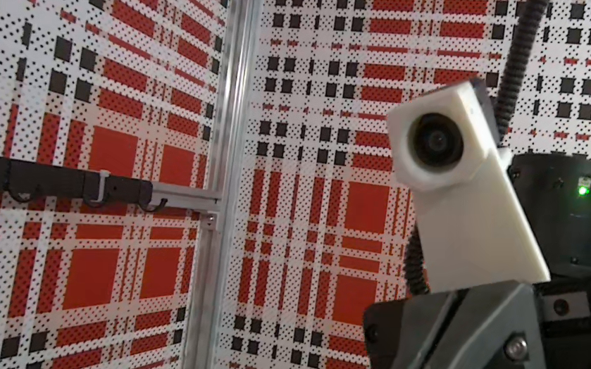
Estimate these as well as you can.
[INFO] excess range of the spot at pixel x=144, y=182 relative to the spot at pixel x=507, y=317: 0.543m
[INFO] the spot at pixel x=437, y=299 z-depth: 0.163m
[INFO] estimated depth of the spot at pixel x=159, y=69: 0.732m
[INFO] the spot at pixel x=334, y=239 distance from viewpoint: 0.772m
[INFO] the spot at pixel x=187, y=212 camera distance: 0.808m
